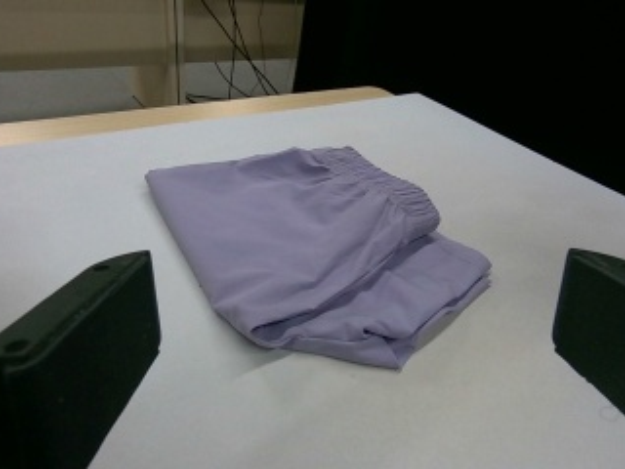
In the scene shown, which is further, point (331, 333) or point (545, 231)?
point (545, 231)

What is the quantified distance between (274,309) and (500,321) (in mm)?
169

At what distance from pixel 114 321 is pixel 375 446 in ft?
0.617

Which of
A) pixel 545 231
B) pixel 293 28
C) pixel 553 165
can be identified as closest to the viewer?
pixel 545 231

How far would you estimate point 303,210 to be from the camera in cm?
35.8

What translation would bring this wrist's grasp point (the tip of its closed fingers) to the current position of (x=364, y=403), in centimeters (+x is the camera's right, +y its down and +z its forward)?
(1.7, 8.8, 12.5)

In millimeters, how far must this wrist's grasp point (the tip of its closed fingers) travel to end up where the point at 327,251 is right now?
194

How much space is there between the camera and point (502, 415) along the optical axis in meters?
0.243

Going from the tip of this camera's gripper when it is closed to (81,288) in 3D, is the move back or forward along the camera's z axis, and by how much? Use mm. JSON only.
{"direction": "back", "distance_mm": 42}

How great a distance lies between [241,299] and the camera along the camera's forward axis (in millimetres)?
264

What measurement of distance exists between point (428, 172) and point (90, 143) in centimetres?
35.8

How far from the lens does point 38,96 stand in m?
2.041

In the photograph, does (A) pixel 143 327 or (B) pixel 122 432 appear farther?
(B) pixel 122 432

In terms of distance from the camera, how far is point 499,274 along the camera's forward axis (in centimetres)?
35.0

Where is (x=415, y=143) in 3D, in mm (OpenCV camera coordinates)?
(132, -117, 543)

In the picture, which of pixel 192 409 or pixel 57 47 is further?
pixel 57 47

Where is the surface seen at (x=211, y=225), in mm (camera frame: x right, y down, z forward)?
(-78, -7, 333)

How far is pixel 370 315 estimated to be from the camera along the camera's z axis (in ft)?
0.884

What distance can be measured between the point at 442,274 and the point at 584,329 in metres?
0.249

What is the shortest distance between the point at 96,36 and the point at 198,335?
1.617m

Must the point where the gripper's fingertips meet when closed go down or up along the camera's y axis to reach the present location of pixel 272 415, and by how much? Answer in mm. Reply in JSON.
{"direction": "down", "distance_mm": 88}

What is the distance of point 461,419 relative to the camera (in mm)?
238

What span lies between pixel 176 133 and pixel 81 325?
1.448 feet

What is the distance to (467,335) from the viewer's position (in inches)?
11.43

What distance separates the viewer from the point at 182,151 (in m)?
0.440

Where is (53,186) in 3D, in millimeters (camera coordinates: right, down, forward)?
(-217, -40, 359)

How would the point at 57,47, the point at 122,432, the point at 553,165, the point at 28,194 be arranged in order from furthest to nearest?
the point at 57,47, the point at 553,165, the point at 28,194, the point at 122,432
